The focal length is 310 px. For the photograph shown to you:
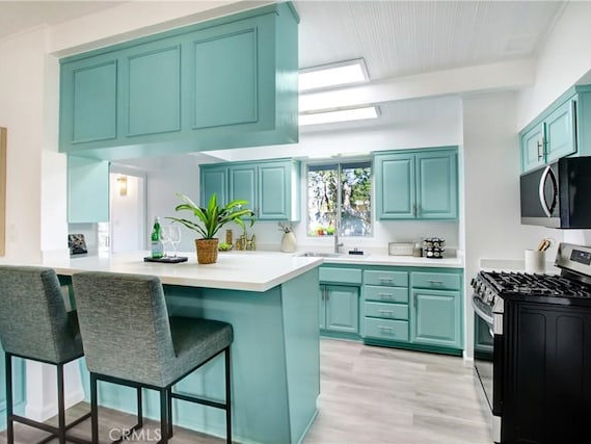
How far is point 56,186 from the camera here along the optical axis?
90.8 inches

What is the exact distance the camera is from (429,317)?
2989 mm

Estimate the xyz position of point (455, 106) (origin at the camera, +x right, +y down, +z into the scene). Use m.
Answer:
(1.68, -1.21, 3.17)

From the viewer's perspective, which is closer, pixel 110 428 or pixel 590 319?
pixel 590 319

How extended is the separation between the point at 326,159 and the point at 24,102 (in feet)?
9.74

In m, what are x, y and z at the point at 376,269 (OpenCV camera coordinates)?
(0.85, 0.50, 3.21)

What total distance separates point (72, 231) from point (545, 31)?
375 centimetres

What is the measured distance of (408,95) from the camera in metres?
2.71

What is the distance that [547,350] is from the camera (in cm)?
163

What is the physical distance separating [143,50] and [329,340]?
310 cm

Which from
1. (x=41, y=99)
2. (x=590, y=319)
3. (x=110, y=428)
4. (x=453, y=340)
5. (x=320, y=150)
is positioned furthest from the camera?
(x=320, y=150)

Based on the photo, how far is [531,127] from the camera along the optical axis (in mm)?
2367

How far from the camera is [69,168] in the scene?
2403 millimetres

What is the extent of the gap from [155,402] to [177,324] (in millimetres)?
711

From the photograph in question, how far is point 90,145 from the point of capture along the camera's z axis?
7.35ft

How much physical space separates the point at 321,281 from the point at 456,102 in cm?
232

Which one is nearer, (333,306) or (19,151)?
(19,151)

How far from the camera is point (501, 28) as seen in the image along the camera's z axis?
203cm

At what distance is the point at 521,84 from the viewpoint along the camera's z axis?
241 centimetres

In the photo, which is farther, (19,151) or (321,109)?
(321,109)

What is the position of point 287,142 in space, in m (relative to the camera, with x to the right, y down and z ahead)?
(-0.05, -0.52, 2.05)

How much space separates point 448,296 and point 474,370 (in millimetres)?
662

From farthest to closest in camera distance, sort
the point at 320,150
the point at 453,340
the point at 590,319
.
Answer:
1. the point at 320,150
2. the point at 453,340
3. the point at 590,319
